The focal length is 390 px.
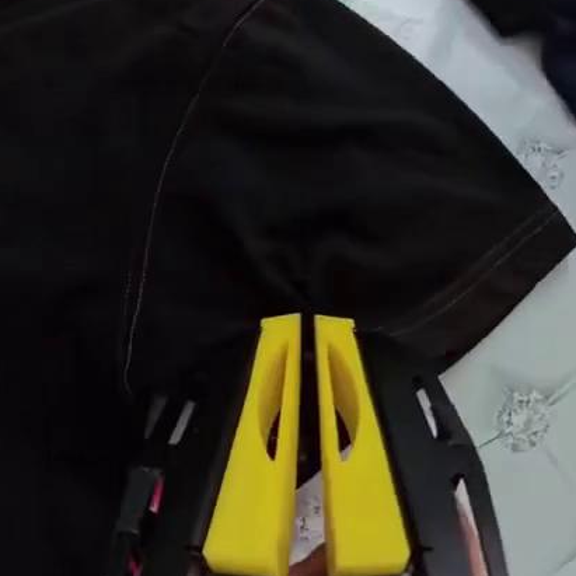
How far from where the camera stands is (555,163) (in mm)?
203

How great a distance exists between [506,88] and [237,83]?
165mm

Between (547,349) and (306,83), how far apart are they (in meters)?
0.19

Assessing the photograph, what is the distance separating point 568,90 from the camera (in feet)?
0.67

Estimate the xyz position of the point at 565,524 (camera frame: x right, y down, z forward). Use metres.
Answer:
(0.170, 0.139, 0.173)

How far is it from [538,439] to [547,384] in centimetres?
3.1

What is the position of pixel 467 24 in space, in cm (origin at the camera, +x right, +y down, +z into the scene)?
(11.9, -18.1, 21.9)

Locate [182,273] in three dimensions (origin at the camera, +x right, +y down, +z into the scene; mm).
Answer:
(-50, -7, 184)

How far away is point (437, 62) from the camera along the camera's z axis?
212mm

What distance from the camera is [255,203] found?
18.3 cm

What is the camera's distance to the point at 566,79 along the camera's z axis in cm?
20.1

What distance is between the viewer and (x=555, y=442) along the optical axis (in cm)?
18.0

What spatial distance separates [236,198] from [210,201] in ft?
0.04

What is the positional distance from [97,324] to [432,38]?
0.850ft

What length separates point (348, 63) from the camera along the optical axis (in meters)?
0.19

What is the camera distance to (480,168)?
184 mm

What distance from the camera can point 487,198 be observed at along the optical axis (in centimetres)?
18.0

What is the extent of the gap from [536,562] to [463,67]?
306mm
